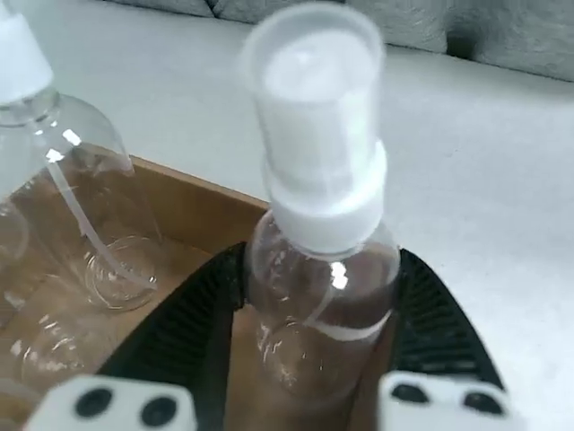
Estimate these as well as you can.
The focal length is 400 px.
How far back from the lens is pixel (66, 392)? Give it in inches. 2.9
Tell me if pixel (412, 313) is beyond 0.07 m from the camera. Yes
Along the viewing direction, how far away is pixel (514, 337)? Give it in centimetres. 20.3
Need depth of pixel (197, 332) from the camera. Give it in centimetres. 9.9
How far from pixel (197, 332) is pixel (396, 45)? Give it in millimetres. 320
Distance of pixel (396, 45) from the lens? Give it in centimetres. 34.5
